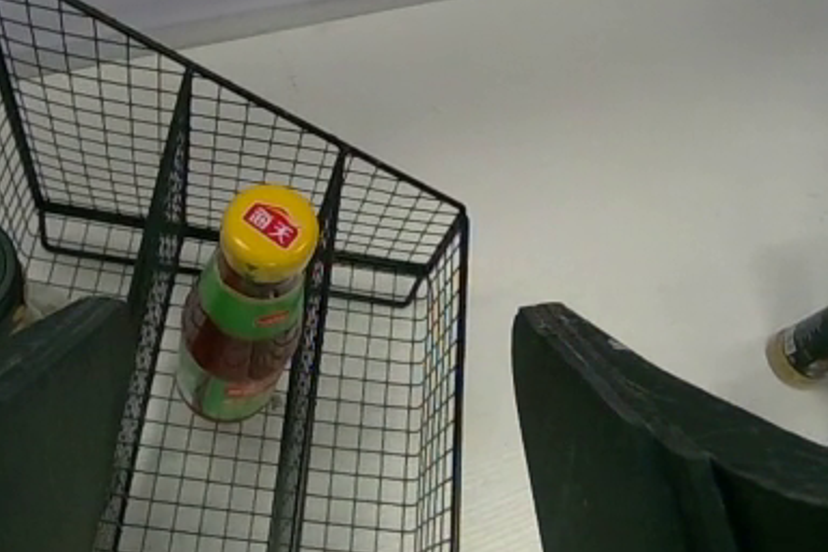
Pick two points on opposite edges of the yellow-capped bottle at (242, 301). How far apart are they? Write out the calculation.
Physical size ~ 4.6 cm
Edge pixels: (189, 292), (302, 313)
Apparent size = sqrt((302 - 189)**2 + (313 - 292)**2) = 115 px
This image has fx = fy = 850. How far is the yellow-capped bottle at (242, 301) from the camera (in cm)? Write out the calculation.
Distance = focal length * physical size / apparent size = 850 * 4.6 / 115 = 34.0 cm
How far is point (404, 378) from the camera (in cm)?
50.5
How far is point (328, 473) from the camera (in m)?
0.469
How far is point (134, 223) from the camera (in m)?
0.485
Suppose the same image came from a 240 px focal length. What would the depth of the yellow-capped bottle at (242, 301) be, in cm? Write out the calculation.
Distance = focal length * physical size / apparent size = 240 * 4.6 / 115 = 9.6 cm
